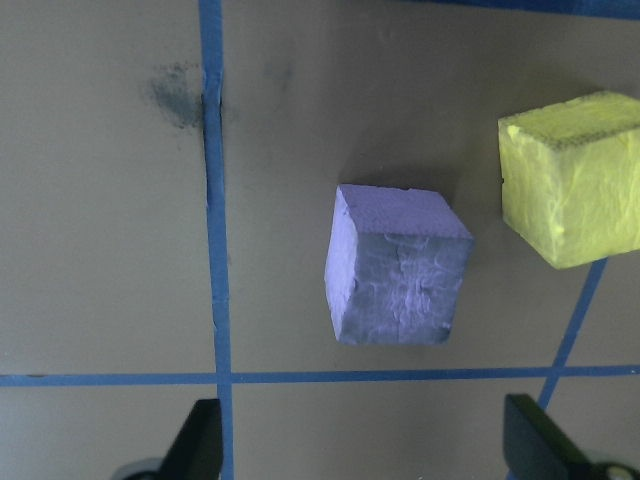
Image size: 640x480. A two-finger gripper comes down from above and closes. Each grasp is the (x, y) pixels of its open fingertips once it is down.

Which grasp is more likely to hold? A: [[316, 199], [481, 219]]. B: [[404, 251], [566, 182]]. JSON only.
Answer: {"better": "A", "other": "finger_hits_object"}

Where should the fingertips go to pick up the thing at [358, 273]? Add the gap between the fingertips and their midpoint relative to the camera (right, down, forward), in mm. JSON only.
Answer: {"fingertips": [[313, 286], [470, 221]], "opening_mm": 89, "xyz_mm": [34, 9, 244]}

